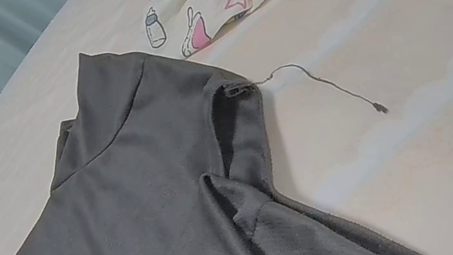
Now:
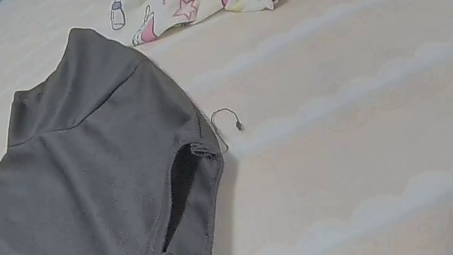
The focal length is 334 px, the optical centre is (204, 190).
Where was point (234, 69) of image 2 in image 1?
[333, 43]
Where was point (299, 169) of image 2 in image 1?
out of view
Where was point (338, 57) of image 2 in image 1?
out of view
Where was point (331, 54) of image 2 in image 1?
out of view
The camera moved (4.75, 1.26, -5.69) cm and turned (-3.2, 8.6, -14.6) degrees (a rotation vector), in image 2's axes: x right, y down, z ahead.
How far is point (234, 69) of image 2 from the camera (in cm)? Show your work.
In image 1: (333, 43)
Lens distortion: too large to triangulate
Estimated depth: about 24.6 cm
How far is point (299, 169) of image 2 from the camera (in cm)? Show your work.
In image 1: out of view, so can't triangulate
Estimated depth: about 18.2 cm
